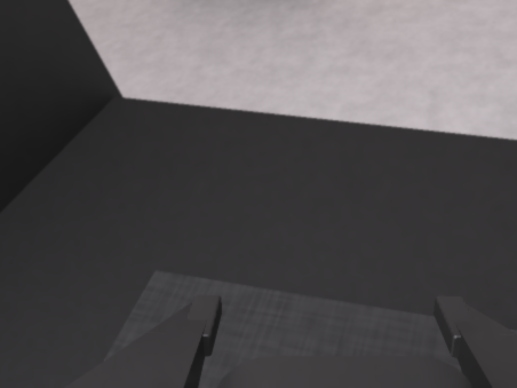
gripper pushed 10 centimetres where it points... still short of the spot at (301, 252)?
yes
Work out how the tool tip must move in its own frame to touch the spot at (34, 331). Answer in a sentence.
Shift 25.8 centimetres left, 19.8 centimetres down and 26.0 centimetres forward.
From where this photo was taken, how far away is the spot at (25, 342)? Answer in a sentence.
I'd estimate 48.1 centimetres.
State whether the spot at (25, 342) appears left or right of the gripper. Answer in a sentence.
It's left for the spot at (25, 342).
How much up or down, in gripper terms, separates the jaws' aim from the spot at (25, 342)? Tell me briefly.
20.4 centimetres down relative to the gripper axis.
